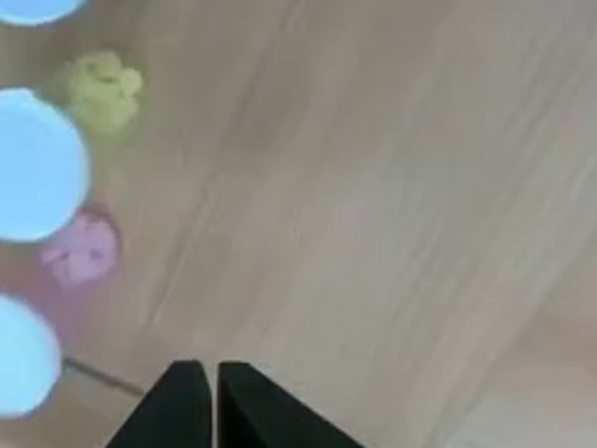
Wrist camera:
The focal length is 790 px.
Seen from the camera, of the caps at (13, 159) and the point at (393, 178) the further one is the point at (393, 178).
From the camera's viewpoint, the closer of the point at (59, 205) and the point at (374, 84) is the point at (59, 205).
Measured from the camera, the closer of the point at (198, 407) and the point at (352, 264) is the point at (198, 407).
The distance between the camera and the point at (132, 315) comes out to 9in.
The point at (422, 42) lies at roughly 7in from the camera.
